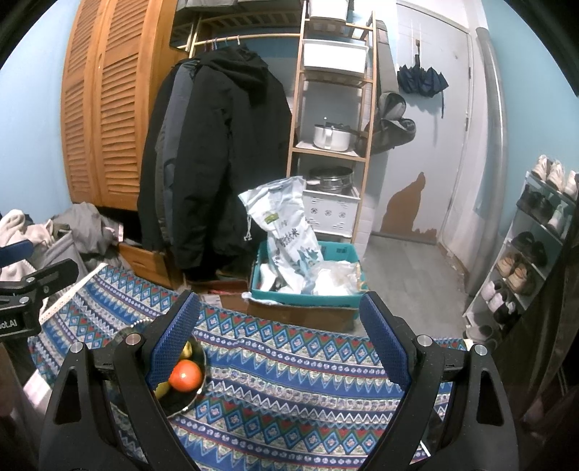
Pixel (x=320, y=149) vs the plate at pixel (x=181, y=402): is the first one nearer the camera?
No.
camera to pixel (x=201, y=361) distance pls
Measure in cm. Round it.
35
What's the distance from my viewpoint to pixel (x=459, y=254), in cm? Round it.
134
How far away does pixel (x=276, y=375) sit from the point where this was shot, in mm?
373
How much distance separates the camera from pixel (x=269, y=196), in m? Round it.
0.64
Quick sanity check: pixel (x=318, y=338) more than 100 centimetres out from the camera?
No.
